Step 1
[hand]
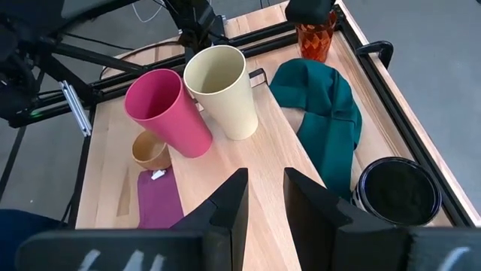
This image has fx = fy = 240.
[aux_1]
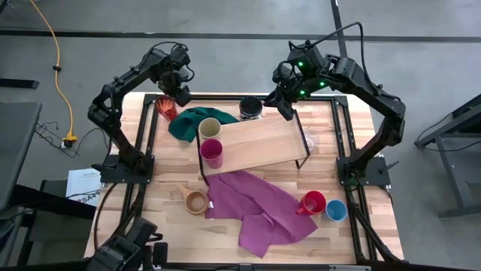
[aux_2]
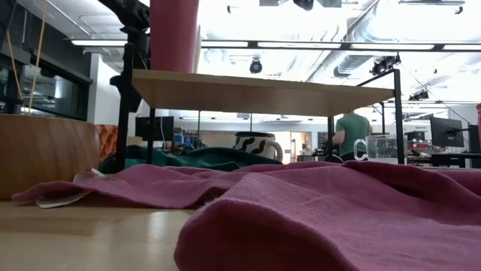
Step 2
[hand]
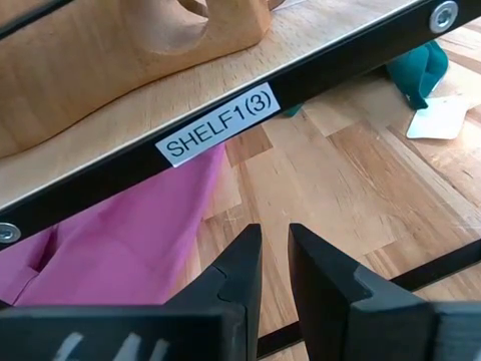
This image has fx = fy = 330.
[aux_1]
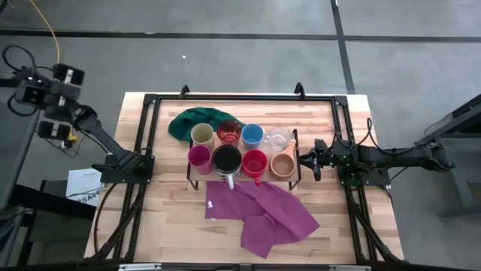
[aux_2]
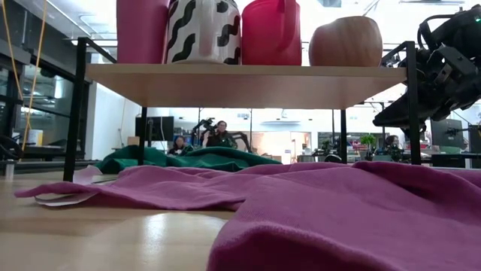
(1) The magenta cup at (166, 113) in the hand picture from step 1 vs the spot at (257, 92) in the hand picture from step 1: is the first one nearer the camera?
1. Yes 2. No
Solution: 1. Yes
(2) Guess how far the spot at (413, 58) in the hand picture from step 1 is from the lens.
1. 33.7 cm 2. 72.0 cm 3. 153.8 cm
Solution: 3. 153.8 cm
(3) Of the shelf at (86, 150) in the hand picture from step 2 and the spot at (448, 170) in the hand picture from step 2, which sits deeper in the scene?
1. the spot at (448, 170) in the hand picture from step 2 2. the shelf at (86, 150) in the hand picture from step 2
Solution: 1. the spot at (448, 170) in the hand picture from step 2
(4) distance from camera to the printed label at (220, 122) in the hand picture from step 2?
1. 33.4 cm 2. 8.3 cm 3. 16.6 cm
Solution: 2. 8.3 cm
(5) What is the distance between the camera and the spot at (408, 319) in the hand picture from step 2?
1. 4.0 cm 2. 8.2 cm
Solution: 1. 4.0 cm
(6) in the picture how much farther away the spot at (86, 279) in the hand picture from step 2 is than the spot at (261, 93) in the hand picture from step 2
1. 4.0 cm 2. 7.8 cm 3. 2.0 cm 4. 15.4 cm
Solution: 4. 15.4 cm
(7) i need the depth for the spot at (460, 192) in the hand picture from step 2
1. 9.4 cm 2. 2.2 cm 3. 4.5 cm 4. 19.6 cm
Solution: 4. 19.6 cm
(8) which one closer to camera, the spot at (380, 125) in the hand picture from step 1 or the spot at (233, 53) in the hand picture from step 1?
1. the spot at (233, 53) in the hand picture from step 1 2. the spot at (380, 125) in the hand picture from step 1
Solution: 1. the spot at (233, 53) in the hand picture from step 1
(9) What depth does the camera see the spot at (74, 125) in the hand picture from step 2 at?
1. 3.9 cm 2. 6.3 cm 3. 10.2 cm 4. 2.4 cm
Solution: 3. 10.2 cm
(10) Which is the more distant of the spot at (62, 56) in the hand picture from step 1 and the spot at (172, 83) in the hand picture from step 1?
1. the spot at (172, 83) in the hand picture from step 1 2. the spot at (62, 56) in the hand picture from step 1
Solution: 2. the spot at (62, 56) in the hand picture from step 1
